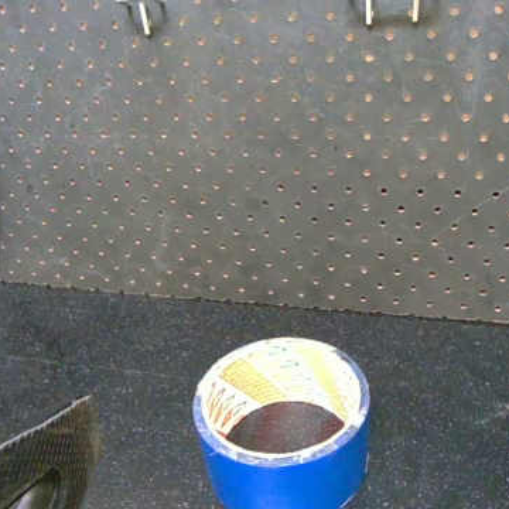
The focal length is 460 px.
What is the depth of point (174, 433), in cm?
28.7
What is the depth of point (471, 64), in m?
0.294
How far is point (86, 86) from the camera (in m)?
0.351
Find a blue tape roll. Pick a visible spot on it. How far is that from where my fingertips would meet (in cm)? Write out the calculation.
Where the fingertips would meet: pixel (312, 401), depth ≈ 9.9 cm
Blue tape roll: pixel (306, 480), depth ≈ 21.9 cm
Forward = object depth - fingertip depth = 21.9 - 9.9 = 12.0 cm
Right of the fingertips ≈ -0.3 cm
Down from the fingertips ≈ 7.4 cm
Distance = √(forward² + right² + down²) = √(12.0² + (-0.3)² + 7.4²) = 14.1 cm
